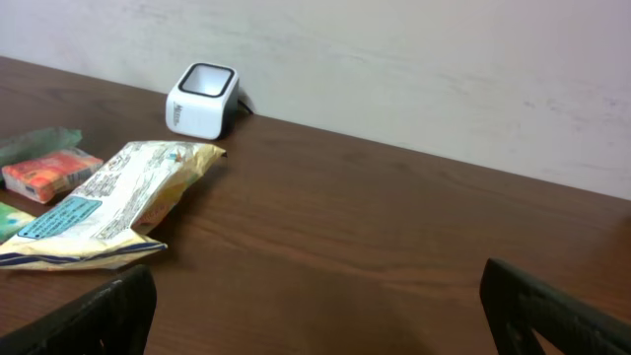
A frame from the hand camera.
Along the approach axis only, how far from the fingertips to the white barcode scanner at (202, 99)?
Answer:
Still 16.3 inches.
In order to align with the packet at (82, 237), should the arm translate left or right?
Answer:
My answer: left.
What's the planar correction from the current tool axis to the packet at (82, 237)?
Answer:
The gripper should go 7.0 inches left and 2.9 inches down.
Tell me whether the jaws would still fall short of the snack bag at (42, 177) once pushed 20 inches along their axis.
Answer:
No
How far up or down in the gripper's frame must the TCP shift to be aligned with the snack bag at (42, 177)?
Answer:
It's 2.4 inches down.
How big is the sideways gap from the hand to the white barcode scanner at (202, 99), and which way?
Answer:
From here, 6.7 inches left.
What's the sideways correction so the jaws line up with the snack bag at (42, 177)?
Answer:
Maybe 10.6 inches left.
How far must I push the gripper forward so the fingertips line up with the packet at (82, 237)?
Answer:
Around 5.1 inches forward.
